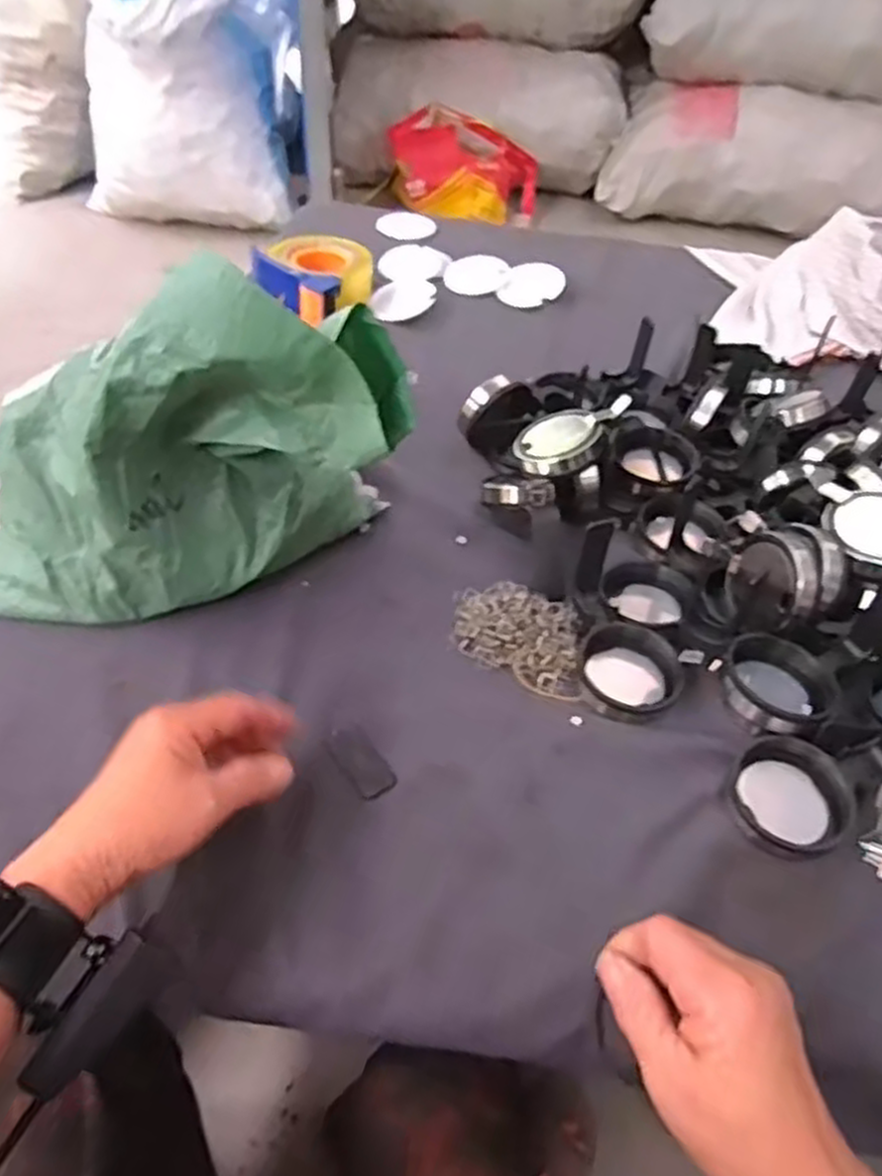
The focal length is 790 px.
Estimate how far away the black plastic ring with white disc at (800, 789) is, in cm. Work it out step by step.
Endpoints: (729, 796), (854, 796)
True size ≈ 7.5 cm
Size in the image = 854 − 729 = 125 px
Depth = focal length × true size / size in the image = 790 × 7.5 / 125 = 47.4 cm
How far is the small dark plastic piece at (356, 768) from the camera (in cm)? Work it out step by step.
Endpoints: (335, 730), (384, 794)
True size ≈ 5.1 cm
Size in the image = √((384 − 335)² + (794 − 730)²) = 81 px
Depth = focal length × true size / size in the image = 790 × 5.1 / 81 = 49.7 cm
